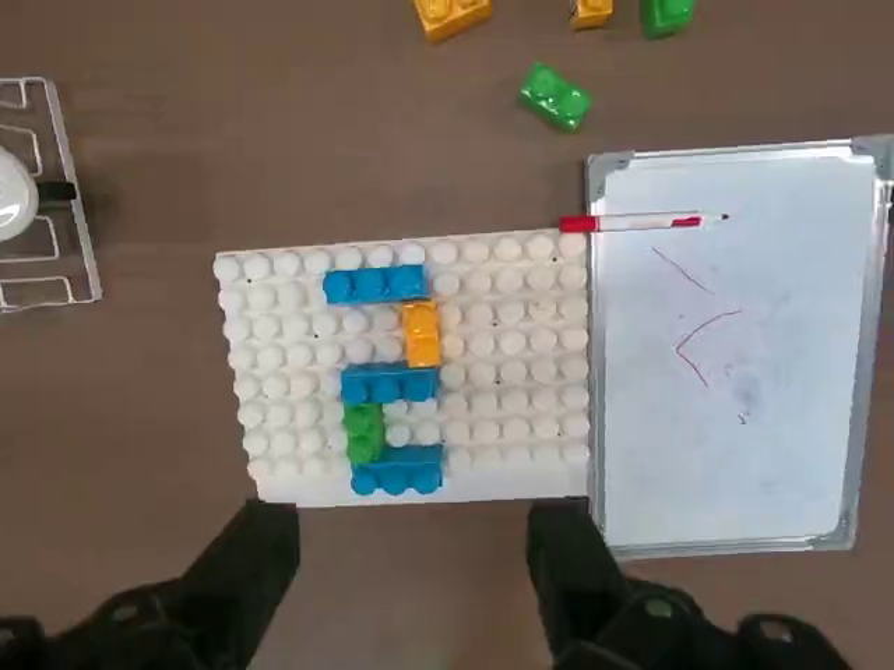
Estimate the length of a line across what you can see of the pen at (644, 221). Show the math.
Actual span ≈ 16.9 cm
Edge pixels: (559, 225), (728, 219)
Apparent span = √((728 − 559)² + (225 − 219)²) = 169 px
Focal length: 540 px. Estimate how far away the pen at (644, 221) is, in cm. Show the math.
Depth = focal length × actual span ÷ apparent span = 540 × 16.9 ÷ 169 = 54.0 cm
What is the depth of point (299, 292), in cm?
54.9
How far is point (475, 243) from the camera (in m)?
0.529
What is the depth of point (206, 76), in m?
0.539
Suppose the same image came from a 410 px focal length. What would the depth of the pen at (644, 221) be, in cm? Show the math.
Depth = focal length × actual span ÷ apparent span = 410 × 16.9 ÷ 169 = 41.0 cm
